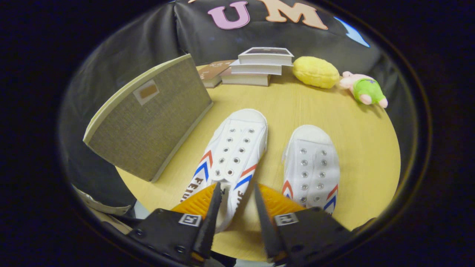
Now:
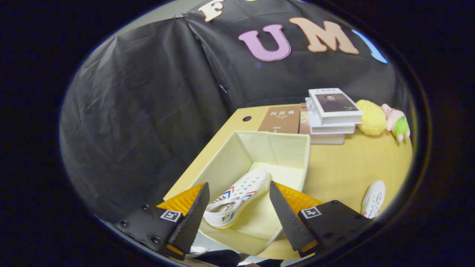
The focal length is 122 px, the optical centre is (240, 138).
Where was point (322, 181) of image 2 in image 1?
[225, 113]
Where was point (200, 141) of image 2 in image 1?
hidden
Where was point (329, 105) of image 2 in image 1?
[259, 51]
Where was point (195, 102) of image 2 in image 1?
[154, 63]
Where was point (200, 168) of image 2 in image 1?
hidden
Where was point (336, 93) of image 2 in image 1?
[278, 48]
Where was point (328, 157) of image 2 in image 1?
[242, 94]
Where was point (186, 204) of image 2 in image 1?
on the gripper
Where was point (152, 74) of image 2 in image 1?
[129, 44]
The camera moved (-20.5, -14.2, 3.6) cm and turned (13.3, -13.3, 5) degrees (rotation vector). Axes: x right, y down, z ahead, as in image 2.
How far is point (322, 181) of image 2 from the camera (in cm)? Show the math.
Same point in image 1: (225, 113)
Lens distortion: too large to triangulate
Depth ~ 27.0 cm
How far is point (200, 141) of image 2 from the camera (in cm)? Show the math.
Same point in image 1: hidden, so can't triangulate
Depth ~ 85.1 cm
